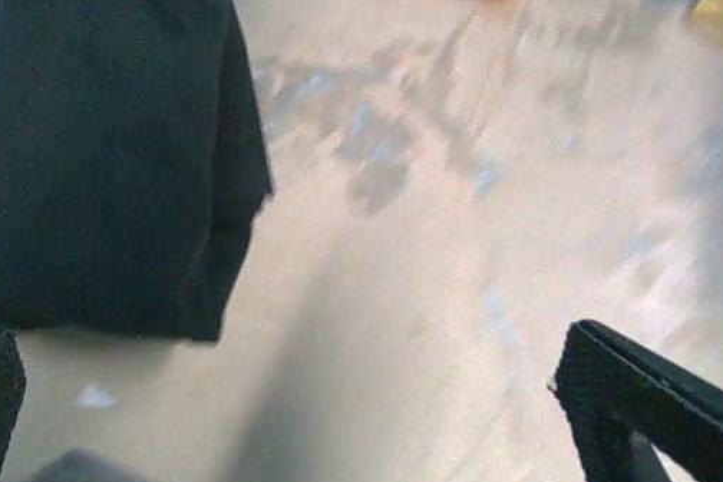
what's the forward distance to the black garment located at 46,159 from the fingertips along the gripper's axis 0.082 m forward.
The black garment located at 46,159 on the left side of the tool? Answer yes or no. yes
